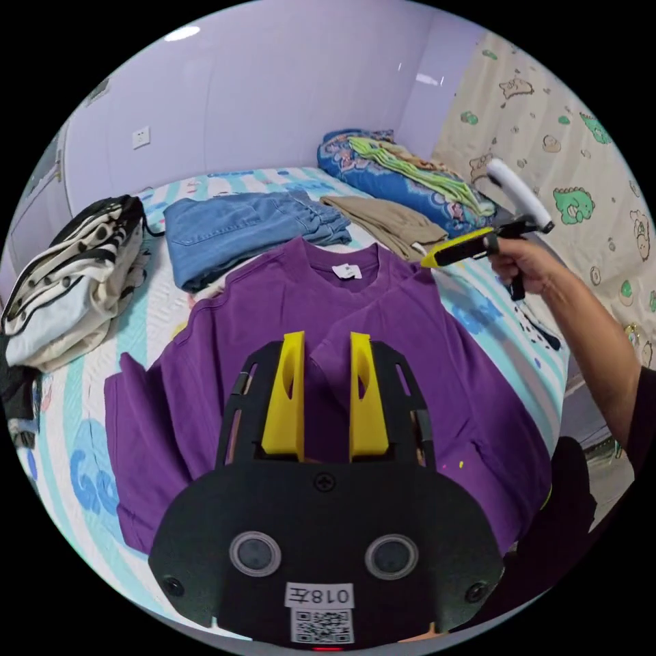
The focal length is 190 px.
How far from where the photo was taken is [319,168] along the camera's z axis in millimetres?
845

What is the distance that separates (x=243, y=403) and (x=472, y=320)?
16.94 inches

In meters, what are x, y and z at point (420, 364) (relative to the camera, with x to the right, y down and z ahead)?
(0.115, 0.039, 0.229)

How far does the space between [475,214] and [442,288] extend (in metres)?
0.57

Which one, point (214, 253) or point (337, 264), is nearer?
point (214, 253)

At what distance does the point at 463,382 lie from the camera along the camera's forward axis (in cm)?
23.5

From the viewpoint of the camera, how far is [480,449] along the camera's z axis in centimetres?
18.6

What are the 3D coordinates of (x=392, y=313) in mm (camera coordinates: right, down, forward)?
(83, -27, 249)

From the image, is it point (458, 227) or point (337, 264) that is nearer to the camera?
point (337, 264)

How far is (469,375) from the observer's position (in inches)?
9.56

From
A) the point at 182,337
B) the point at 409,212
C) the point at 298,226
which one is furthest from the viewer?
the point at 409,212

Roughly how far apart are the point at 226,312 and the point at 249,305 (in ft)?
0.09

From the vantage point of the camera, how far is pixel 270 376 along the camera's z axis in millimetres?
88

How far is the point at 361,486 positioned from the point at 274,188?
2.651 feet

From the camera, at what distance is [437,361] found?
9.36 inches

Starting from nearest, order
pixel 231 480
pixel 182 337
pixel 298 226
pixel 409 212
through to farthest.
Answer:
pixel 231 480 → pixel 182 337 → pixel 298 226 → pixel 409 212

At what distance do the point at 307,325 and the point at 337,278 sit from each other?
0.345 ft

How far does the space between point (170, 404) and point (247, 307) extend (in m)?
0.14

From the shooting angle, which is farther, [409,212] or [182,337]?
[409,212]

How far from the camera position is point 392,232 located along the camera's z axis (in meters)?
0.40

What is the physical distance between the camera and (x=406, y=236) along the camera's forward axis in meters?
0.39

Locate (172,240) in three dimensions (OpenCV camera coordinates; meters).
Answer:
(-0.248, -0.146, 0.216)

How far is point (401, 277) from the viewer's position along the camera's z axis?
1.052 feet
